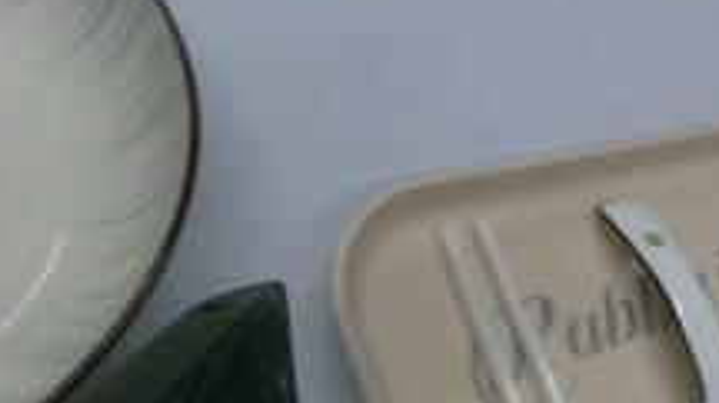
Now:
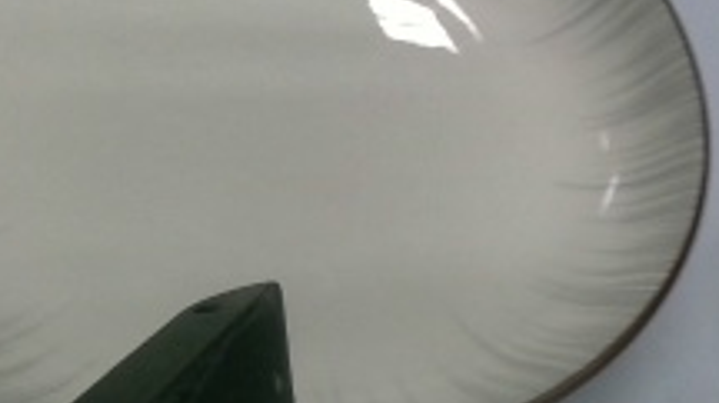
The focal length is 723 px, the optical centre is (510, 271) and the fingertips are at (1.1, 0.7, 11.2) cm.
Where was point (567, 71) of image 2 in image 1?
[77, 97]
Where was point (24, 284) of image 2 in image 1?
out of view
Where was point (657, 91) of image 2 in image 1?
[159, 105]
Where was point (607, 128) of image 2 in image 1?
[119, 153]
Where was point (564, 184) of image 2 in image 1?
[69, 223]
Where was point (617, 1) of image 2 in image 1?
[118, 10]
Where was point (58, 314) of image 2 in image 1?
out of view
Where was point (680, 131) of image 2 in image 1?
[174, 146]
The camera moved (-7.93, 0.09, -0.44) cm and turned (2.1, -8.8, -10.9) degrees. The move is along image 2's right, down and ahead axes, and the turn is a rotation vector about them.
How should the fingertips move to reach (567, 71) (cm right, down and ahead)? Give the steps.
Same point in image 1: (77, 97)
Lens distortion: small
Corrected for the turn = (77, 97) rotated by (-2.1, 8.8, 10.9) degrees = (253, 74)
Parallax in x = 253 − 567 = -314 px
Pixels from centre = 253 − 510 = -257 px
Depth = (focal length × move right − pixels from centre × move ahead) / parallax = (723 × (-7.93) − (-257) × (-0.44)) / (-314) = (-5733.39 − 113.08) / (-314) = -5846.47 / (-314) = 18.6 cm
Right of the camera = (x − centre x) × depth / focal length = (567 − 510) × 18.6 / 723 = 1.5 cm
Down from the camera = (y − centre y) × depth / focal length = (71 − 271) × 18.6 / 723 = -5.1 cm
From the fingertips = (right, down, depth) − fingertips = (1.5, -5.1, 18.6) − (1.1, 0.7, 11.2) = (0.4, -5.8, 7.4) cm
Between the fingers? no
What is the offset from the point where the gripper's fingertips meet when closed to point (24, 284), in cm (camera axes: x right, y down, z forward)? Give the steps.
Same point in image 1: out of view, so can't triangulate
Depth ≈ 12.1 cm
Right of the camera = (x − centre x) × depth / focal length = (24 − 510) × 12.1 / 723 = -8.1 cm
Down from the camera = (y − centre y) × depth / focal length = (284 − 271) × 12.1 / 723 = 0.2 cm
From the fingertips = (right, down, depth) − fingertips = (-8.1, 0.2, 12.1) − (1.1, 0.7, 11.2) = (-9.2, -0.5, 0.9) cm
Between the fingers? no
